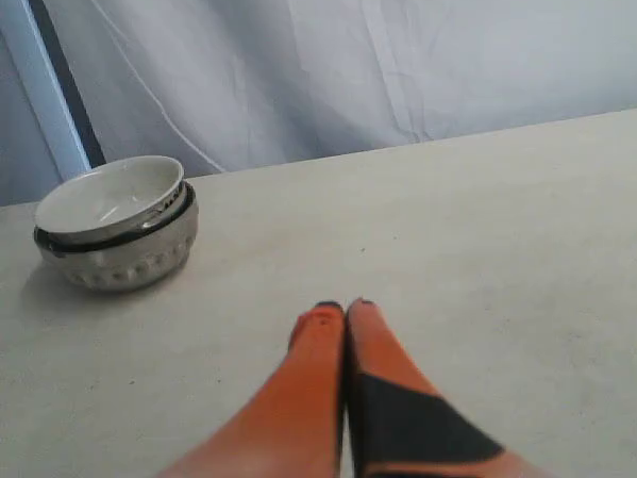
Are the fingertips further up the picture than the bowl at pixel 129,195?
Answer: No.
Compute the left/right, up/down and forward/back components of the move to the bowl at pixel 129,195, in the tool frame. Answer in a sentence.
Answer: Move 20.7 centimetres to the left, 10.6 centimetres down and 38.2 centimetres forward.
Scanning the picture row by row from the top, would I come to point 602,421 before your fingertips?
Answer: No.
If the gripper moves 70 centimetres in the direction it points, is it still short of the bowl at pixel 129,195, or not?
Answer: no
